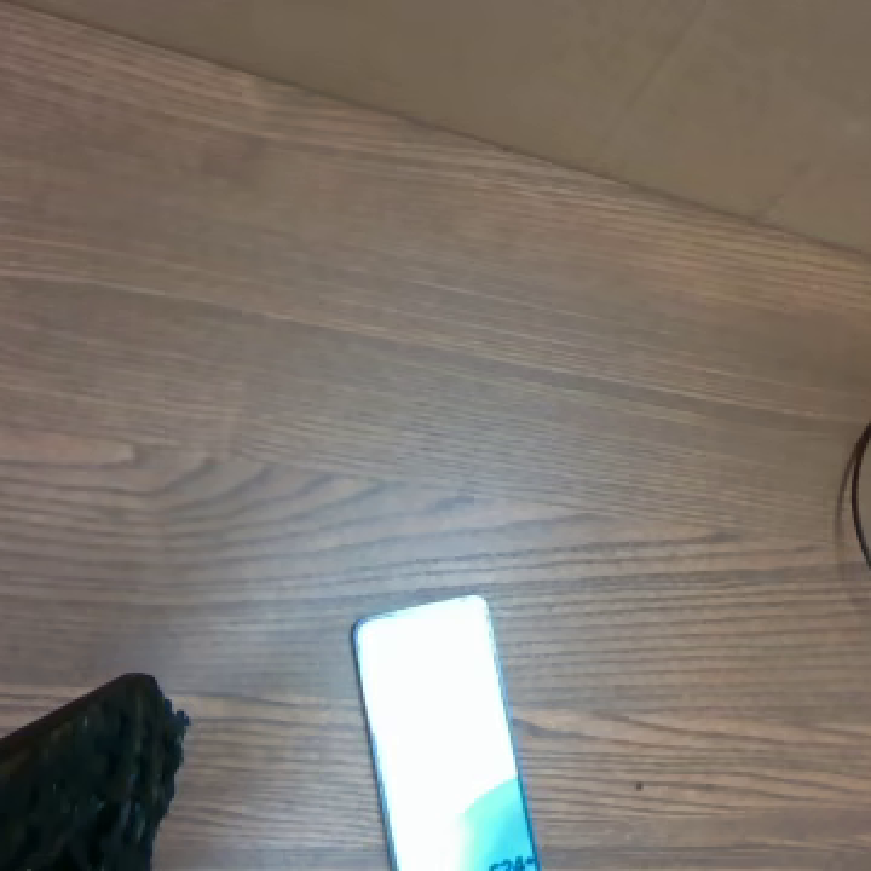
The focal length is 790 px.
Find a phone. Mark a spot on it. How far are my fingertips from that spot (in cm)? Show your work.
Where the fingertips would meet: at (545, 715), depth ≈ 9.5 cm
Phone: at (431, 676), depth ≈ 42.9 cm
Forward = object depth − fingertip depth = 42.9 − 9.5 = 33.4 cm
Right of the fingertips ≈ -6.6 cm
Down from the fingertips ≈ 9.7 cm
Total distance = √(forward² + right² + down²) = √(33.4² + (-6.6)² + 9.7²) = 35.4 cm
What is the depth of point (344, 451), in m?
0.455
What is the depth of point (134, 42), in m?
0.477
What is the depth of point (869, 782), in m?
0.521
